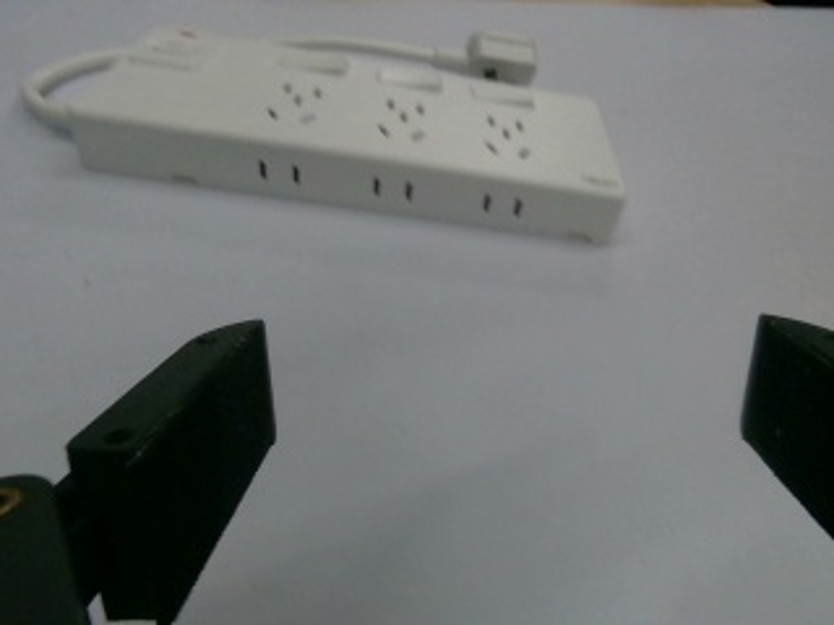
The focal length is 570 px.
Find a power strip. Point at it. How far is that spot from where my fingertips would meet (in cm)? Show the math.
Where the fingertips would meet: at (497, 350), depth ≈ 11.4 cm
Power strip: at (254, 115), depth ≈ 21.7 cm
Forward = object depth − fingertip depth = 21.7 − 11.4 = 10.3 cm
Right of the fingertips ≈ -8.5 cm
Down from the fingertips ≈ -8.3 cm
Distance = √(forward² + right² + down²) = √(10.3² + (-8.5)² + (-8.3)²) = 15.7 cm
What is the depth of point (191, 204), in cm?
21.4
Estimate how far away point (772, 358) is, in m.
0.088
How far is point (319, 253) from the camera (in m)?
0.207
